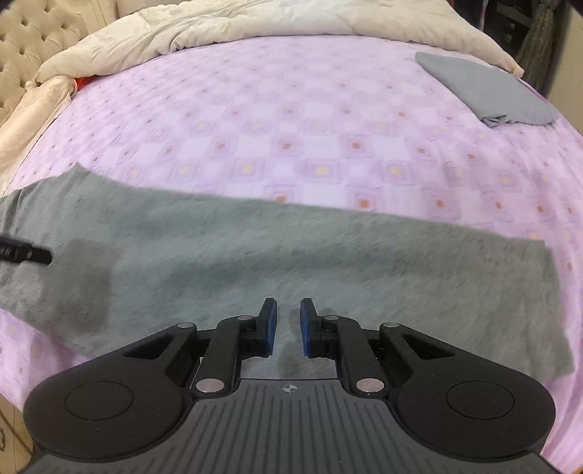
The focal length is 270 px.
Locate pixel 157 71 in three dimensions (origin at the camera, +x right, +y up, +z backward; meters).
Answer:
(-0.359, 0.467, -0.567)

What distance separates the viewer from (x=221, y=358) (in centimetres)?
6.7

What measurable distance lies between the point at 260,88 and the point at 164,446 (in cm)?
48.2

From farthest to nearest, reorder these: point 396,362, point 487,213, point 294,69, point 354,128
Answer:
point 294,69 → point 354,128 → point 487,213 → point 396,362

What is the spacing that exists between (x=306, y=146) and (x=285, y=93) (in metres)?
0.152

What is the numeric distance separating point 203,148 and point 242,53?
403 millimetres

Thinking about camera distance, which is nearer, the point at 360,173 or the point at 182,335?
the point at 182,335

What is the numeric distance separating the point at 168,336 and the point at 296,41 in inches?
28.89

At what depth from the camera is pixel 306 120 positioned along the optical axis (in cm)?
34.2

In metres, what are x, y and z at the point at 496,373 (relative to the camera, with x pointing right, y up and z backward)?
(0.055, -0.034, -0.049)

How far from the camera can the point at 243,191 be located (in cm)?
27.6

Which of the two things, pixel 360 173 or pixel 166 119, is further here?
pixel 166 119

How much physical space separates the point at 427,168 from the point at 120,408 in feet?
1.085

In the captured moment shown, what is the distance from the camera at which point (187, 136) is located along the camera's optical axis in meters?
0.347

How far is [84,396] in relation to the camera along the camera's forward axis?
42 mm

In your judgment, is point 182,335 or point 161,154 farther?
point 161,154

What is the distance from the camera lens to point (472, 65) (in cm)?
44.5

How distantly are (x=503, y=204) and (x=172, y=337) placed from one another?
339 mm

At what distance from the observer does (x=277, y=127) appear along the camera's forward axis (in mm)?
336

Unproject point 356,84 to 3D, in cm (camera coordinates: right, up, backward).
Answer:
(11.7, 27.2, -40.0)

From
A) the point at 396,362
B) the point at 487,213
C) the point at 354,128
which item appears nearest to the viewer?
the point at 396,362

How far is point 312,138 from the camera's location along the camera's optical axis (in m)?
0.318

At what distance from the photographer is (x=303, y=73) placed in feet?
1.426
